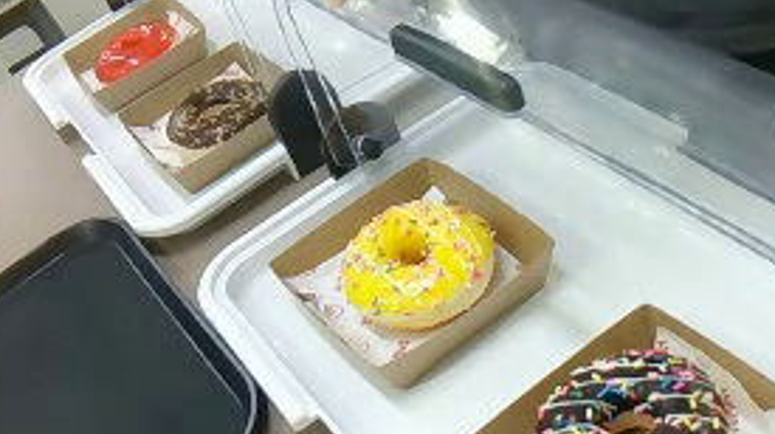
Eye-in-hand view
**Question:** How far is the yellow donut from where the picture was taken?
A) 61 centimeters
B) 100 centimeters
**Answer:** A) 61 centimeters

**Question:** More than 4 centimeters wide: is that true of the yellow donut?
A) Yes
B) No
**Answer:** A) Yes

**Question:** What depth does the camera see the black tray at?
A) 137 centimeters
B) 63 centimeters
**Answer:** B) 63 centimeters

